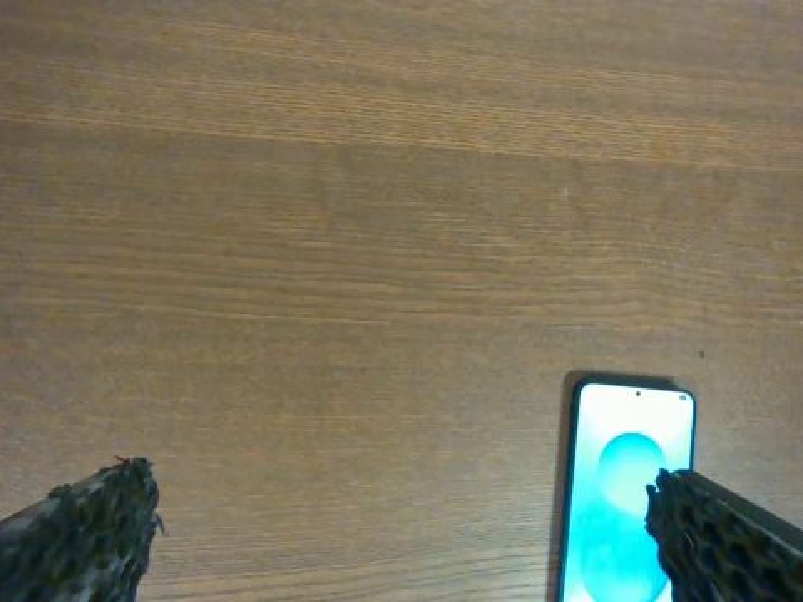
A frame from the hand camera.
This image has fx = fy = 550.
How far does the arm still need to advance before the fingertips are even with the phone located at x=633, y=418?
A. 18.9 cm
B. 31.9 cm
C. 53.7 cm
A. 18.9 cm
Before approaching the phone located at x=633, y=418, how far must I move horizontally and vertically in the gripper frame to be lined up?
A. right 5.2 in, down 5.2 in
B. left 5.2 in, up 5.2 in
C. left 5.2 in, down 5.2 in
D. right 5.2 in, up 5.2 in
A. right 5.2 in, down 5.2 in
